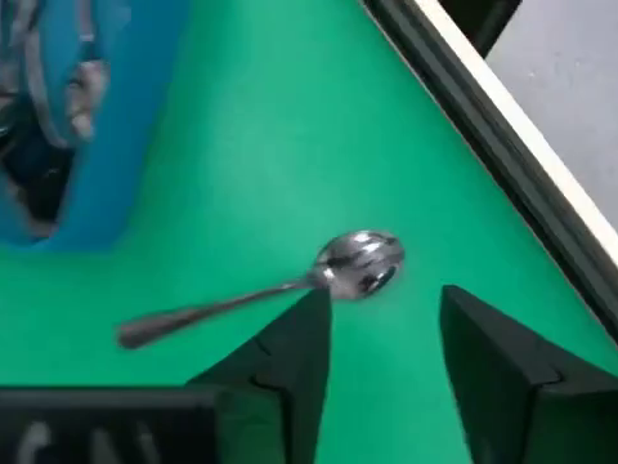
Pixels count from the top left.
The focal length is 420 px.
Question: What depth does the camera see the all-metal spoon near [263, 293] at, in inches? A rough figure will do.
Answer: 10

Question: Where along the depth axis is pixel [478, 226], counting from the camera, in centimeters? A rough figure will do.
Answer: 26

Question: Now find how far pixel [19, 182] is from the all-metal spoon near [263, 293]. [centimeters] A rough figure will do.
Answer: 16

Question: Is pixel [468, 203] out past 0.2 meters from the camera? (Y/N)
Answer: Y.

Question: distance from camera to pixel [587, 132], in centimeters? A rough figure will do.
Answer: 110

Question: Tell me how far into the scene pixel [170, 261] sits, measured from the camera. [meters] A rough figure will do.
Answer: 0.26

